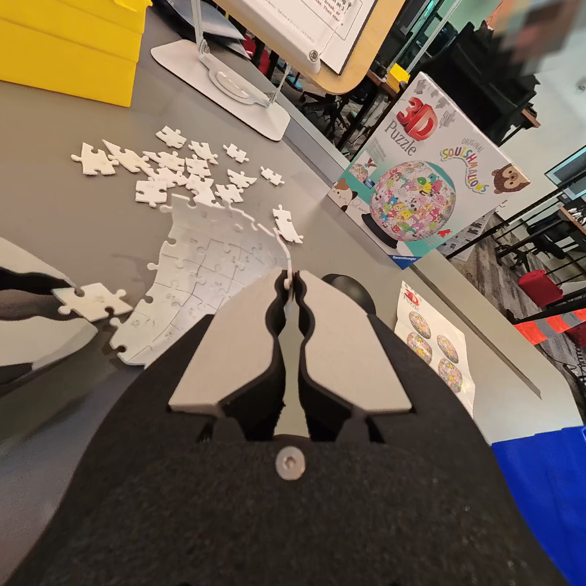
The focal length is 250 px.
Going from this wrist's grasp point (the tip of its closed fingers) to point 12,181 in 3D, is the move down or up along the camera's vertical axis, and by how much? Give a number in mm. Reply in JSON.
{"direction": "up", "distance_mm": 73}

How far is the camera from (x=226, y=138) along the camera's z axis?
1.195ft

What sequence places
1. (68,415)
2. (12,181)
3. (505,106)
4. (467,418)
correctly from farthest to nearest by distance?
(505,106) → (12,181) → (68,415) → (467,418)

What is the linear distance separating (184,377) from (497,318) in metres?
0.691

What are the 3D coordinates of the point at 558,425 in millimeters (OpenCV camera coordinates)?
(470, 234, 435)

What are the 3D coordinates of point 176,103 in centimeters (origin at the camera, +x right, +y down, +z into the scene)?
(-16.3, -26.5, 34.3)

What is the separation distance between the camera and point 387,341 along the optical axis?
83mm

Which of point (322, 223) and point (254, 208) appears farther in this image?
point (322, 223)

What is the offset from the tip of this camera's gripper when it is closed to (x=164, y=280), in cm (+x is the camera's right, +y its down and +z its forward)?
(-9.6, 0.1, 4.4)

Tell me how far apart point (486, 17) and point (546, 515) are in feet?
22.739

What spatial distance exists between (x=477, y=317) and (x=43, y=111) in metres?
0.700

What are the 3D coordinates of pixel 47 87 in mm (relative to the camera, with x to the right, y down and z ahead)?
(-238, -199, 238)

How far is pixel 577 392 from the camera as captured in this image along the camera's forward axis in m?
2.500

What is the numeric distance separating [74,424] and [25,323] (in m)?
0.063

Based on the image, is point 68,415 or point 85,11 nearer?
point 68,415

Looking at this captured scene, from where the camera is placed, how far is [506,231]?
4457 mm

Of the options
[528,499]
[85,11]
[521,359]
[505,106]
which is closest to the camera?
[85,11]

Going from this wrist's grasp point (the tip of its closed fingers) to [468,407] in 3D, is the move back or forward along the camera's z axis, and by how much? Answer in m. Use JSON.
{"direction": "forward", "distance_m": 0.184}

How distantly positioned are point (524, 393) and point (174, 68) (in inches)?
31.04

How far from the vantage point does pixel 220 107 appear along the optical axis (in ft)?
1.320

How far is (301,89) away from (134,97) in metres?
3.382

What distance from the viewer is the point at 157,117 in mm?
306

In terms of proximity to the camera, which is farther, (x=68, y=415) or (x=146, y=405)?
(x=68, y=415)

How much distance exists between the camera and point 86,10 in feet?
0.675

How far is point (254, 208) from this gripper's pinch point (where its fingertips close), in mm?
202

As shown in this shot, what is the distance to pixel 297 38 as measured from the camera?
0.314 m

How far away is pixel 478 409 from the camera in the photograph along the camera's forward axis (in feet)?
1.111
